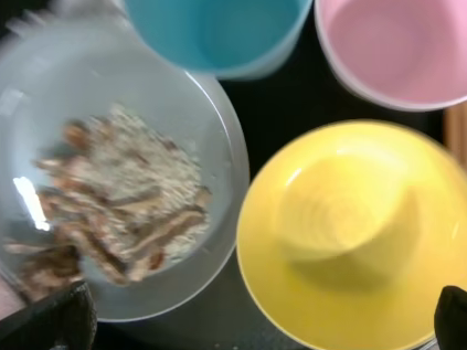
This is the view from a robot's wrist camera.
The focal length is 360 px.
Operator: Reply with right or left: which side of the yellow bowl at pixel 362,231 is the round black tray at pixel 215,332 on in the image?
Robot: Left
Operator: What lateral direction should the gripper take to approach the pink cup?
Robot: Right
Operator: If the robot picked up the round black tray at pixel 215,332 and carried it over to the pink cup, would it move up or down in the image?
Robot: Up
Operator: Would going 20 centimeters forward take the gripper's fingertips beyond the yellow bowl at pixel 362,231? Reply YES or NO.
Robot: YES
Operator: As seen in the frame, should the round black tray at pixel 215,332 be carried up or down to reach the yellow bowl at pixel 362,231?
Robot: Up
